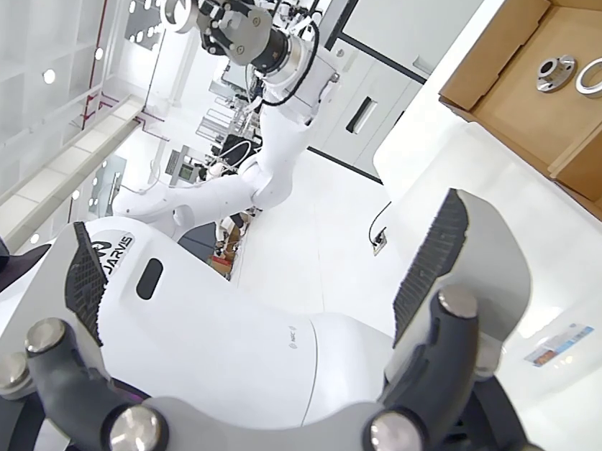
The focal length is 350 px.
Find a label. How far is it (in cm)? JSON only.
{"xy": [557, 344], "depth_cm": 33.8}
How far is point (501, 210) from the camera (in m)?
0.473
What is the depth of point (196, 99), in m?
6.611
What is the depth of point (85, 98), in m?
6.697
